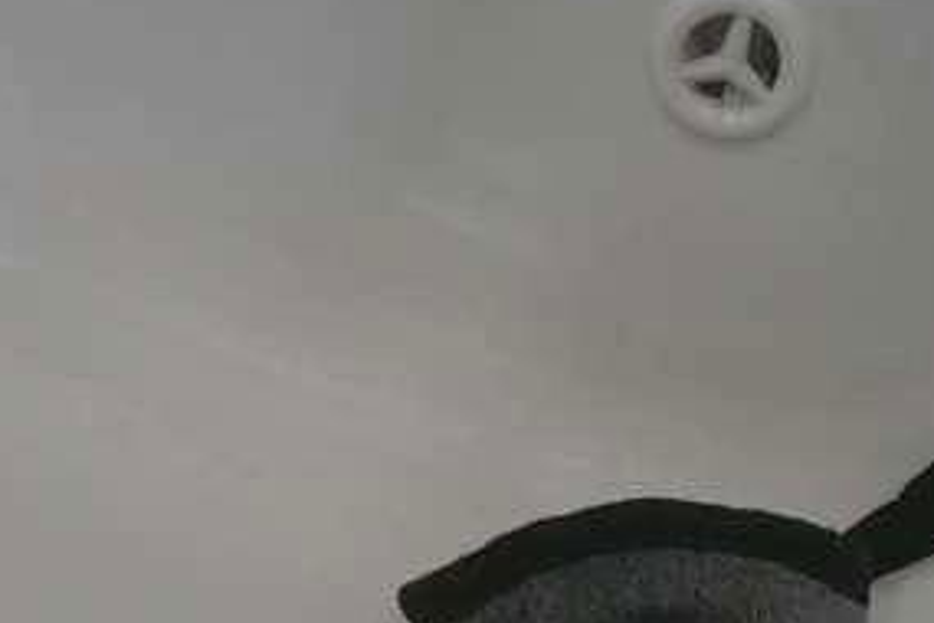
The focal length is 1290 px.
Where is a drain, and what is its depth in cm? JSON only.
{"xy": [729, 54], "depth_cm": 22.9}
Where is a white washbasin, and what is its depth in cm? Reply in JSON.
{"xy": [139, 201], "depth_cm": 26.4}
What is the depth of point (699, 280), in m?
0.251
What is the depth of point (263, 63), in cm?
24.7
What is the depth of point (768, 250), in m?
0.246
